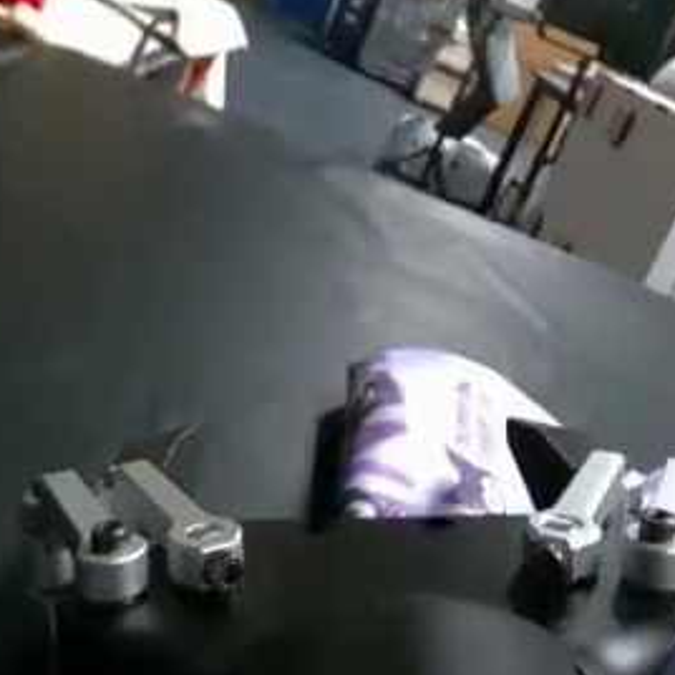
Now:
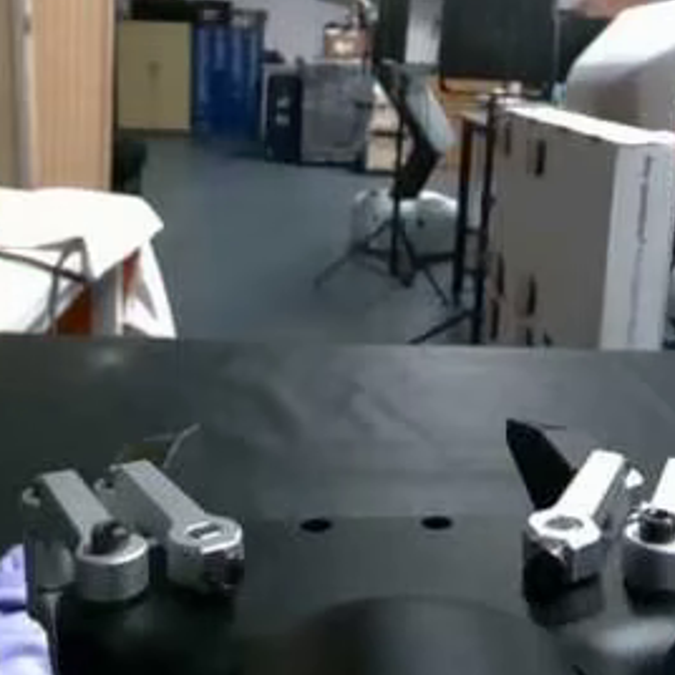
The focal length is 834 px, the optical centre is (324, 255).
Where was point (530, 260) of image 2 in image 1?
[573, 227]
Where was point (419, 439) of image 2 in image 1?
[517, 302]
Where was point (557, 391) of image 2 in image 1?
[653, 316]
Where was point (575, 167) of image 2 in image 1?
[662, 148]
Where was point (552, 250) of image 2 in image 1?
[598, 224]
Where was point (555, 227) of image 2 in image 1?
[609, 202]
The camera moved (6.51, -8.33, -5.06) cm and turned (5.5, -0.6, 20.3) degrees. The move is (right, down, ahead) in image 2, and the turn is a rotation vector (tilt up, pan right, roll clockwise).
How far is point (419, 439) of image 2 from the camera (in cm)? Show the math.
Same point in image 1: (517, 302)
Lens distortion: small
Without the rotation = (517, 302) rotated by (-5.5, 0.6, -20.3) degrees = (546, 309)
Disparity in y = 309 - 439 = -130 px
Pixels from centre = 309 - 255 = 54 px
Depth = (focal length * move down - pixels from centre * move ahead) / disparity = (834 * (-8.33) - 54 * (-5.06)) / (-130) = (-6947.22 - (-273.24)) / (-130) = -6673.98 / (-130) = 51.3 cm
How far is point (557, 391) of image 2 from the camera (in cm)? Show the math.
Same point in image 1: (653, 316)
Lens distortion: small
Without the rotation = (653, 316) rotated by (-5.5, 0.6, -20.3) degrees = (679, 275)
Disparity in x = 679 - 557 = 122 px
Pixels from centre = 679 - 324 = 355 px
Depth = (focal length * move right - pixels from centre * move ahead) / disparity = (834 * 6.51 - 355 * (-5.06)) / 122 = (5429.34 - (-1796.3)) / 122 = 7225.64 / 122 = 59.2 cm
